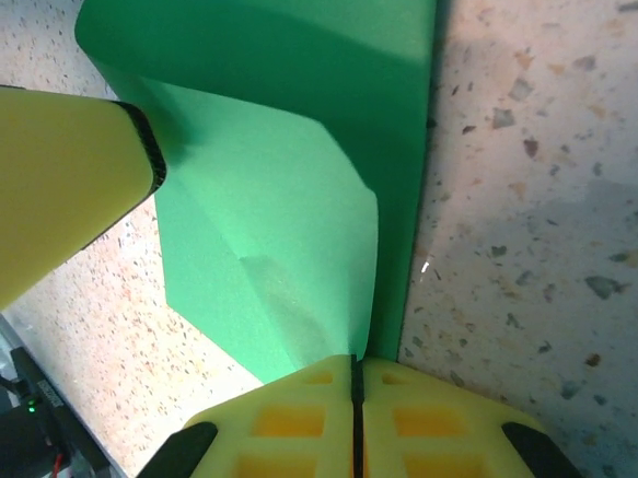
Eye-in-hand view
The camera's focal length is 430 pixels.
Q: L/R offset to the green sheet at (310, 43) from the tips (inches)?
A: 0.3 inches left
Q: What is the depth gap between the gripper fingertips and the green sheet, along the approach direction only (inches)?
A: 0.5 inches
